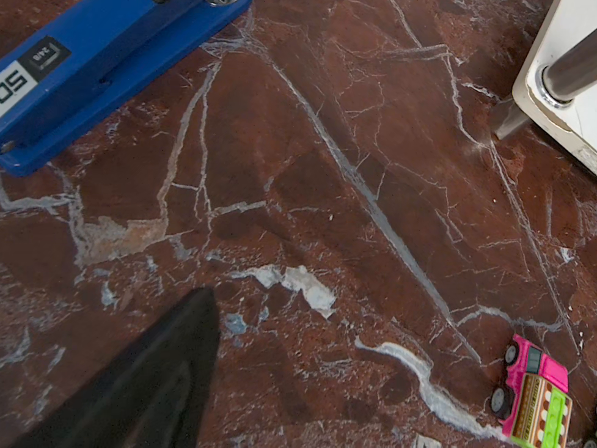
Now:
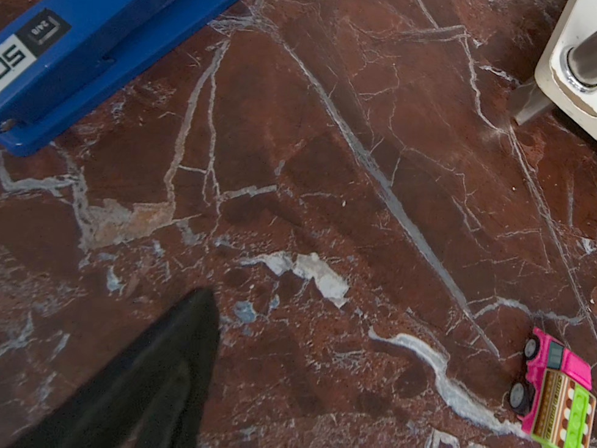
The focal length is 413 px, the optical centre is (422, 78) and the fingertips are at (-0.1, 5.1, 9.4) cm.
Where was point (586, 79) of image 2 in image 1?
[560, 95]
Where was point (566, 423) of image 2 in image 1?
[543, 424]
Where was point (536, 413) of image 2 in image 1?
[515, 416]
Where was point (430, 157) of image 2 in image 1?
[414, 171]
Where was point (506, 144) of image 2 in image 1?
[487, 158]
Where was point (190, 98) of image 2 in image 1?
[182, 118]
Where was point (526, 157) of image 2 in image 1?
[506, 170]
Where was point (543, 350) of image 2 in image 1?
[522, 355]
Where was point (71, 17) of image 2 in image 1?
[71, 43]
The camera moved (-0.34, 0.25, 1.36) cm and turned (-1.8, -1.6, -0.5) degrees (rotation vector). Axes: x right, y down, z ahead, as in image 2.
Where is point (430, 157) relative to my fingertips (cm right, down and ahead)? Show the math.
Same point in image 1: (414, 171)
Lens distortion: small
Without the rotation = (414, 171) rotated by (1.8, 1.6, 0.5) degrees = (425, 157)
Parallax in x = 425 - 430 = -5 px, too small to triangulate
Depth: about 26.4 cm
Right of the camera: about 0.5 cm
Down from the camera: about 4.7 cm
From the fingertips = (right, down, depth) - fingertips = (0.5, 4.7, 26.4) - (-0.1, 5.1, 9.4) = (0.6, -0.4, 17.0) cm
Is that point where the fingertips would close? no
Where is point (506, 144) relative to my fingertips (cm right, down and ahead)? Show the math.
Same point in image 1: (487, 158)
Lens distortion: small
Without the rotation = (487, 158) rotated by (1.8, 1.6, 0.5) degrees = (498, 146)
Parallax in x = 498 - 506 = -8 px, too small to triangulate
Depth: about 29.3 cm
Right of the camera: about 6.0 cm
Down from the camera: about 4.4 cm
From the fingertips = (right, down, depth) - fingertips = (6.0, 4.4, 29.3) - (-0.1, 5.1, 9.4) = (6.1, -0.7, 19.9) cm
Is that point where the fingertips would close? no
